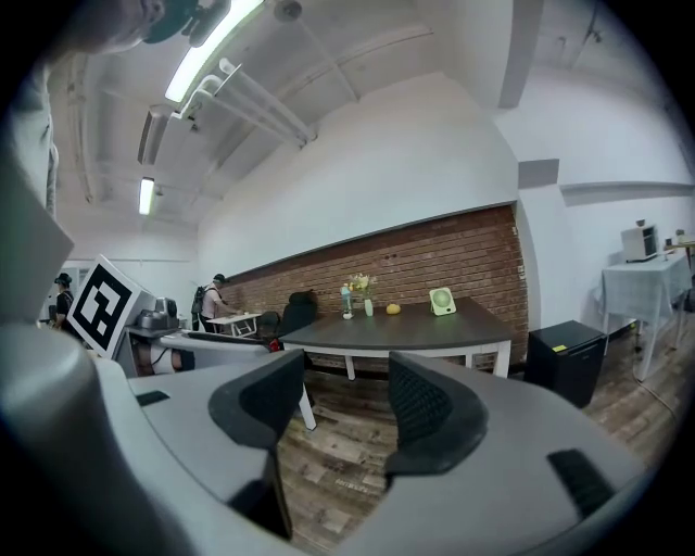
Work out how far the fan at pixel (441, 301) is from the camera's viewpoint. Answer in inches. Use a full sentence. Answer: In camera coordinates, the fan at pixel (441, 301) has a depth of 35.2 inches.
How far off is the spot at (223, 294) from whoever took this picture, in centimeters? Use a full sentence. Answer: In camera coordinates, the spot at (223, 294) has a depth of 295.8 centimeters.
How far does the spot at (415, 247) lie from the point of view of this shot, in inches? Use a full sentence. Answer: The spot at (415, 247) has a depth from the camera of 51.7 inches.
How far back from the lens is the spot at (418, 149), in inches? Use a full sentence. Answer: Along the camera's viewing axis, the spot at (418, 149) is 44.1 inches out.
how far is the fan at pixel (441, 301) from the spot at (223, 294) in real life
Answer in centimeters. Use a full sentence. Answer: In the real scene, the spot at (223, 294) and the fan at pixel (441, 301) are separated by 376.8 centimeters, point to point.
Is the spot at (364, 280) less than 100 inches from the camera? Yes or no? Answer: yes
